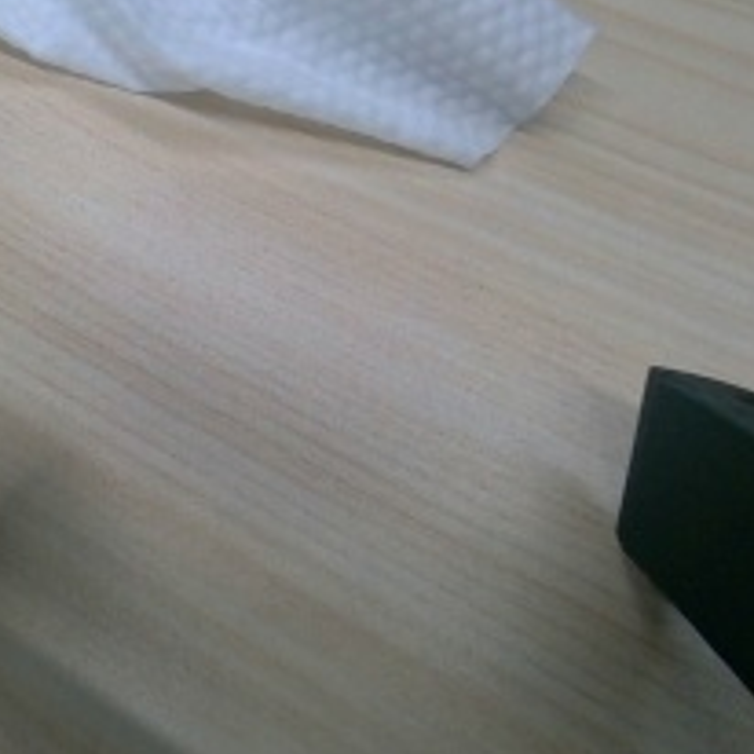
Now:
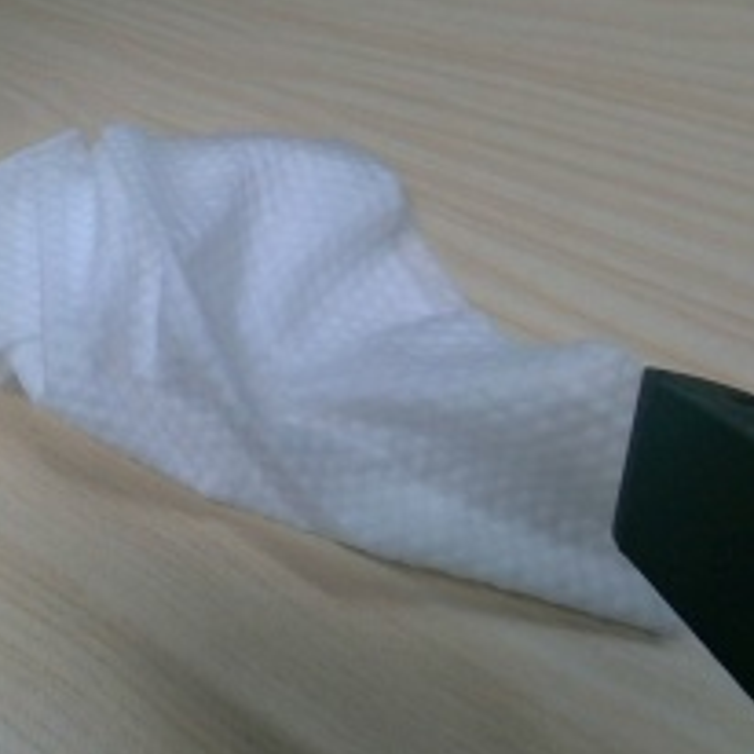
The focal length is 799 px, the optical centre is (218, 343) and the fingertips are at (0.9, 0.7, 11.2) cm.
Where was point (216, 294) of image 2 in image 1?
out of view
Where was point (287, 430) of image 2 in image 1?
out of view
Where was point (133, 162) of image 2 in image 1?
out of view
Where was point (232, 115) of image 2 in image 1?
out of view
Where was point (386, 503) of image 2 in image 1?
[212, 48]
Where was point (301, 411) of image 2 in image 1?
out of view
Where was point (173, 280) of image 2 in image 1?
out of view
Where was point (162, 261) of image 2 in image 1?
out of view
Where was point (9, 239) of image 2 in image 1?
out of view
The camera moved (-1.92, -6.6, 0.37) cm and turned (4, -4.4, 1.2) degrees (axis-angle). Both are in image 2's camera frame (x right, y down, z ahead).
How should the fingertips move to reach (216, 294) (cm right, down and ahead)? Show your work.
Same point in image 1: out of view, so can't triangulate
Depth ≈ 14.9 cm
Right of the camera = (x - centre x) · depth / focal length = (216 - 218) · 14.9 / 799 = 0.0 cm
Down from the camera = (y - centre y) · depth / focal length = (294 - 343) · 14.9 / 799 = -0.9 cm
Offset = (right, down, depth) - fingertips = (0.0, -0.9, 14.9) - (0.9, 0.7, 11.2) = (-0.9, -1.6, 3.7) cm
Would closing now pinch that exact spot? no
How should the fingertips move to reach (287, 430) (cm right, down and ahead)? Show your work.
Same point in image 1: out of view, so can't triangulate
Depth ≈ 13.1 cm
Right of the camera = (x - centre x) · depth / focal length = (287 - 218) · 13.1 / 799 = 1.1 cm
Down from the camera = (y - centre y) · depth / focal length = (430 - 343) · 13.1 / 799 = 1.4 cm
Offset = (right, down, depth) - fingertips = (1.1, 1.4, 13.1) - (0.9, 0.7, 11.2) = (0.2, 0.7, 1.9) cm
Would closing now pinch that exact spot? no
